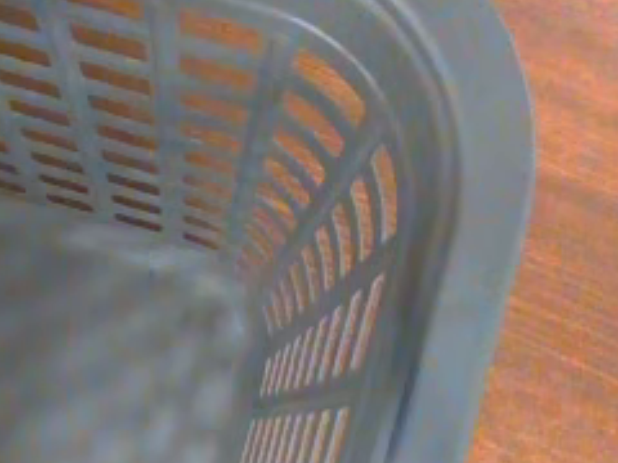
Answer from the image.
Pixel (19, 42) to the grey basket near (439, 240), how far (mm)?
around 164 mm
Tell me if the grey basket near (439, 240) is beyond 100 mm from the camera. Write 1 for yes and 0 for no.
1
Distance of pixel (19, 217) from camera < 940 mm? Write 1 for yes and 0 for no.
1
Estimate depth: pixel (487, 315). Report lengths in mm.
around 176 mm
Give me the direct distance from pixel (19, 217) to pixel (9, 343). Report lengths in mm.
around 67 mm
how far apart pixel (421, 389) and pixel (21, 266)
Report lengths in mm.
around 307 mm
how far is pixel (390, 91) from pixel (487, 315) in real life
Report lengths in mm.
around 59 mm
